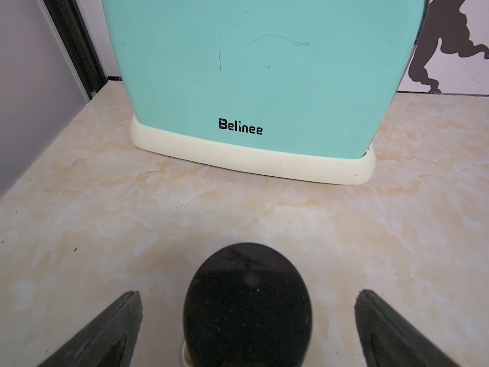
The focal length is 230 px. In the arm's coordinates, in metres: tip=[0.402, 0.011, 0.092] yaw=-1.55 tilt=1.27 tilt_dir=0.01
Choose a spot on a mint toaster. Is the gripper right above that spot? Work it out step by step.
Mint toaster: at (252, 67)
Where the gripper would land: (245, 304)
Offset right in the image ~ 0.005 m
Offset up in the image ~ 0.145 m
Image right, in the arm's axes = (cos(yaw), sin(yaw)) = (cos(-1.55), sin(-1.55)) = (0.021, -1.000)
Image up, in the arm's axes = (-sin(yaw), cos(yaw)) = (1.000, 0.021)
Move = offset right * image right + offset up * image up = 0.005 * (0.021, -1.000) + 0.145 * (1.000, 0.021) = (0.145, -0.002) m
Target = tip + move = (0.402, 0.011) + (0.145, -0.002) = (0.547, 0.009) m
Distance to move = sqrt(0.145**2 + (-0.002)**2) = 0.145 m
Lined up (within 0.02 m)? 0.145 >= 0.02, so no
